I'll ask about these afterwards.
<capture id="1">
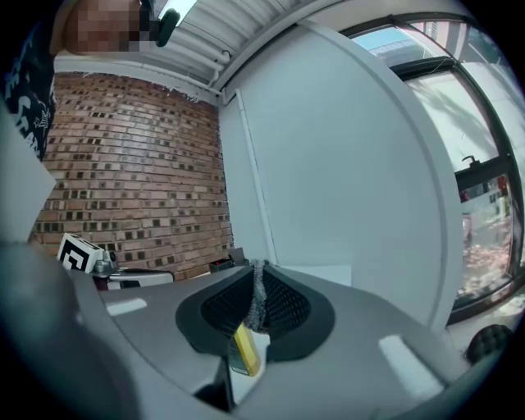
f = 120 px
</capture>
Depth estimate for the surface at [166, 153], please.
28.5 inches
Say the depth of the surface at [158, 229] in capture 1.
24.2 inches
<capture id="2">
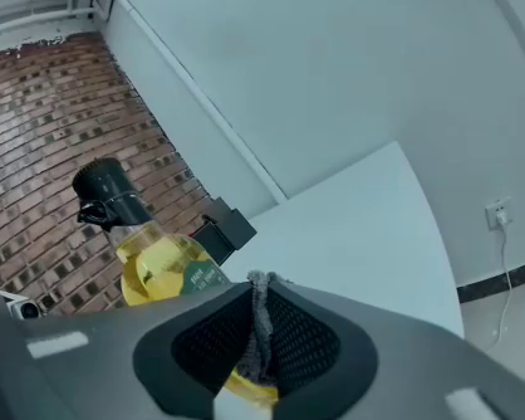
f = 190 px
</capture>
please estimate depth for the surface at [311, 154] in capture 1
22.7 inches
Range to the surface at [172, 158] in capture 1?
30.0 inches
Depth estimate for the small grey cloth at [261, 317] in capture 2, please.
4.0 inches
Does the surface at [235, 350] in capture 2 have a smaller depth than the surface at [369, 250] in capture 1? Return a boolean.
True
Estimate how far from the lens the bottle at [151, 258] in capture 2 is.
3.7 inches
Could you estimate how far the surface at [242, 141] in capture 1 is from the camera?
36.4 inches
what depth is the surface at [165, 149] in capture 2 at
35.2 inches
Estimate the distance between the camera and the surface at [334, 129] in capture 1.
19.2 inches
